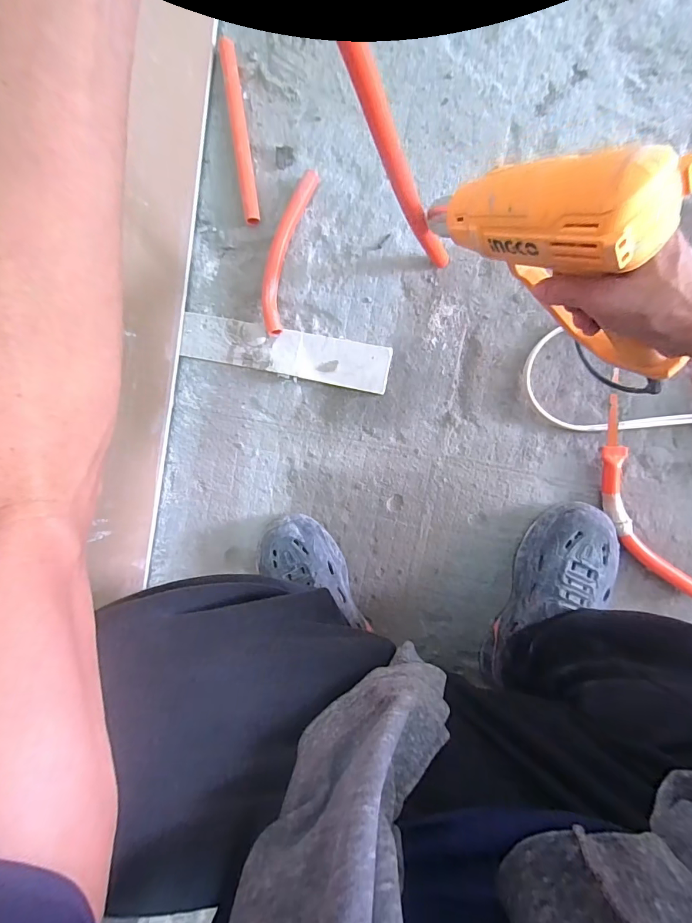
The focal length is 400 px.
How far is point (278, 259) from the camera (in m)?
0.525
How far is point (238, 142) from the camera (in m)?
0.521
